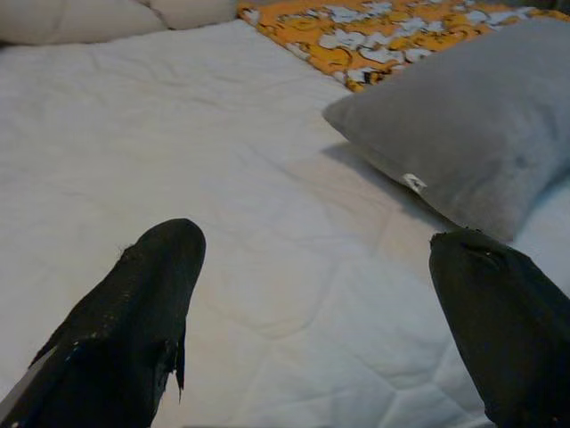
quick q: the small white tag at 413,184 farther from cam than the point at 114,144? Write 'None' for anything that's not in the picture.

no

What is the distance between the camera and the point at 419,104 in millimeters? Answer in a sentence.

It's about 392 millimeters away.

